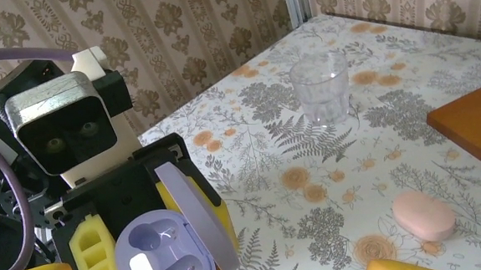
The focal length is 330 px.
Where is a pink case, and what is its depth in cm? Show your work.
Pixel: (423, 214)
Edge pixels: (414, 235), (432, 197)
Apparent size = sqrt((432 - 414)**2 + (235 - 197)**2) = 42 px
Actual size ~ 4.5 cm
Depth = focal length * actual size / apparent size = 330 * 4.5 / 42 = 35.4 cm
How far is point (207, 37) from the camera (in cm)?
78.0
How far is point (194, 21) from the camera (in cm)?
74.8
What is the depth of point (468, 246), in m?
0.321
